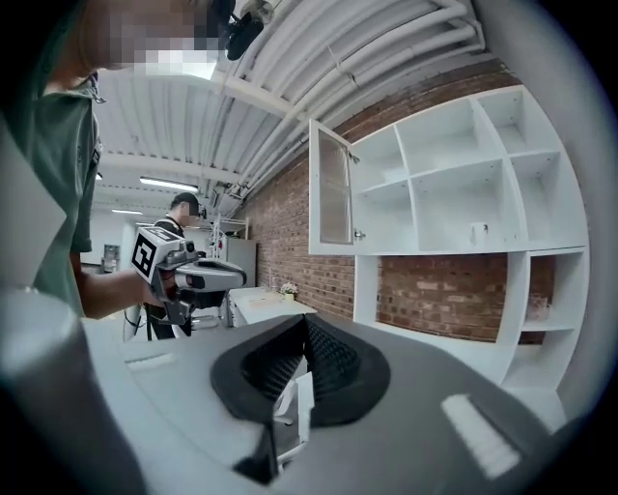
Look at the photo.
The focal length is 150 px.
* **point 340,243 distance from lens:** 0.697 metres
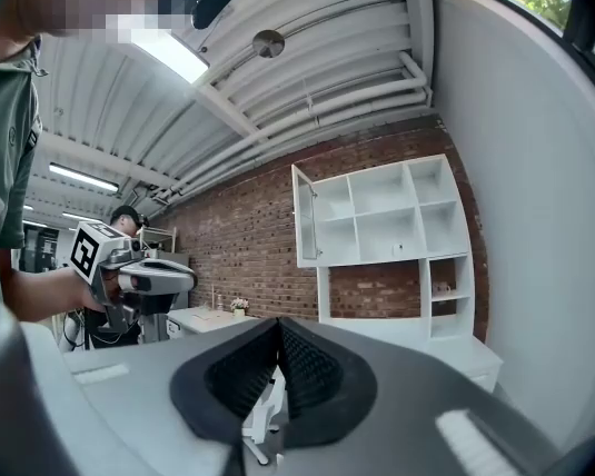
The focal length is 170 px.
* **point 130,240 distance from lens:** 0.183 metres
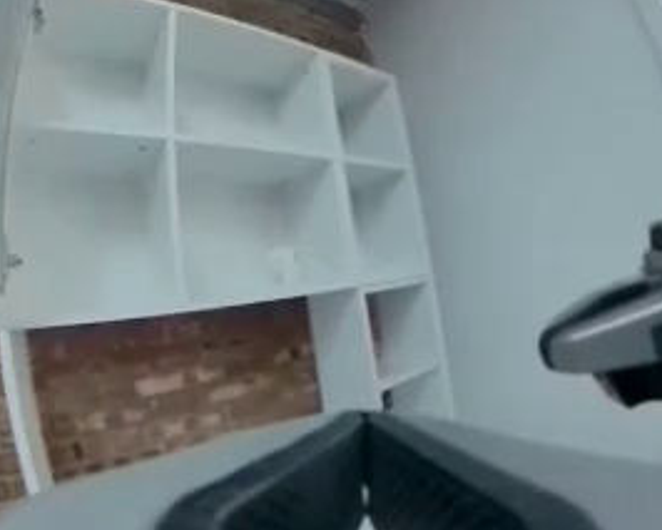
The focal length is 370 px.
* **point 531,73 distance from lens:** 1.160 metres
